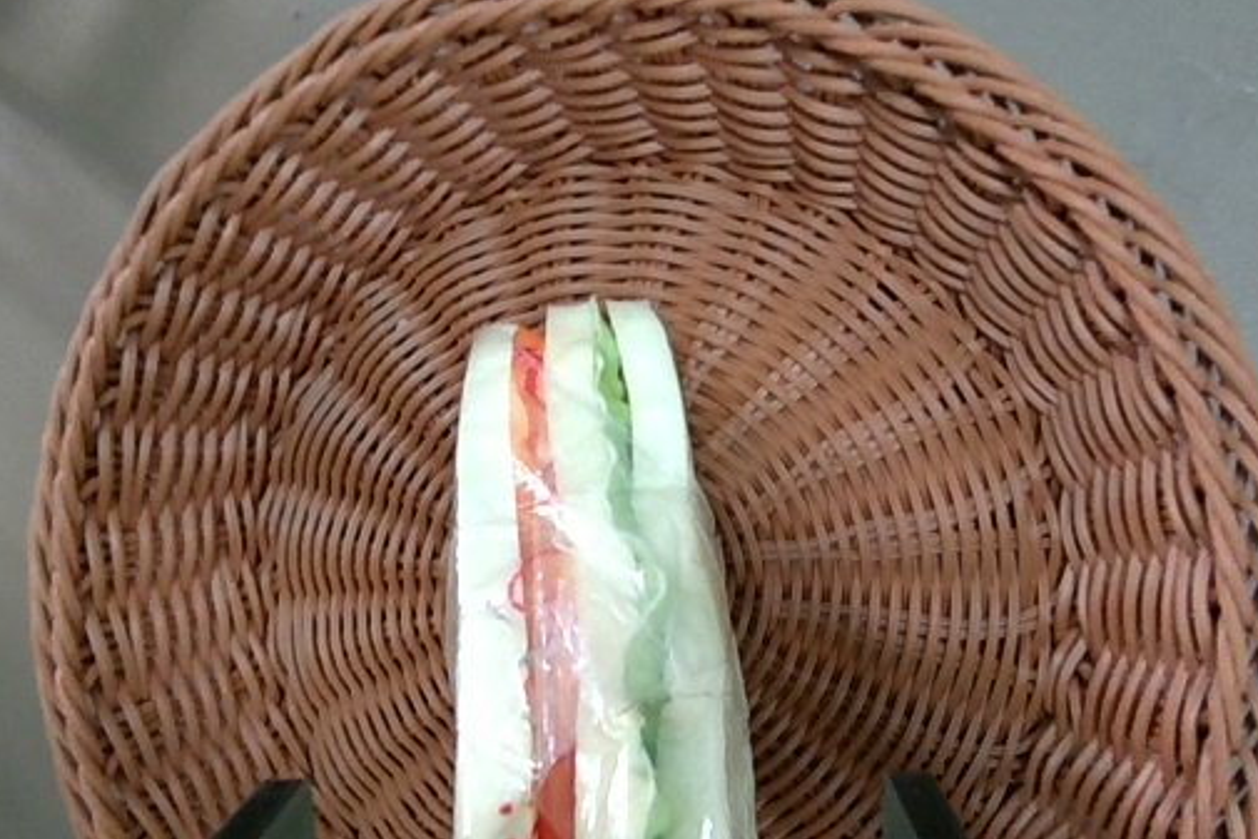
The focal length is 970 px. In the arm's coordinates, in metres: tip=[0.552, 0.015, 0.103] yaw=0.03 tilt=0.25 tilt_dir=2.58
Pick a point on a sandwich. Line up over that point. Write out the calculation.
Sandwich: at (596, 673)
Spot straight below the gripper: (593, 744)
Gap right in the image ≈ -0.001 m
Gap up in the image ≈ 0.011 m
Image right, in the arm's axes = (cos(yaw), sin(yaw)) = (cos(0.03), sin(0.03)) = (1.000, 0.030)
Image up, in the arm's axes = (-sin(yaw), cos(yaw)) = (-0.030, 1.000)
Move = gap right × image right + gap up × image up = -0.001 × (1.000, 0.030) + 0.011 × (-0.030, 1.000) = (-0.001, 0.011) m
Target = tip + move = (0.552, 0.015) + (-0.001, 0.011) = (0.551, 0.026) m
Distance to move = √((-0.001)² + 0.011²) = 0.011 m
Lined up already (within 0.02 m)? 0.011 < 0.02, so yes
